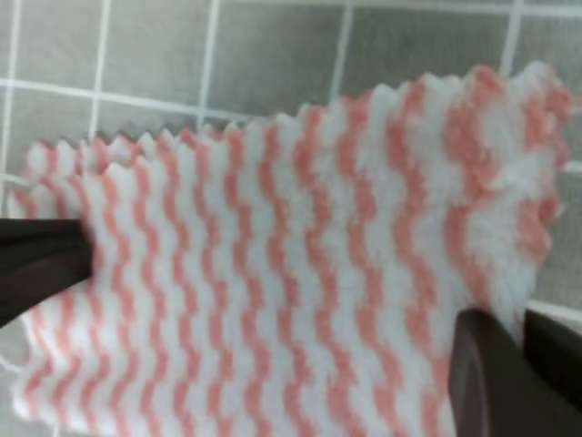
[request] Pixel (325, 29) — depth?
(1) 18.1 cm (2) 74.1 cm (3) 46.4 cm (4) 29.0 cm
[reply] 1
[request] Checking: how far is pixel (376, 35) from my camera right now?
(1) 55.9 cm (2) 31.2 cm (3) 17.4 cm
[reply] 3
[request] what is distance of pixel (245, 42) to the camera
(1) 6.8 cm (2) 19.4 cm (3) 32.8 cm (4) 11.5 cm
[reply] 2
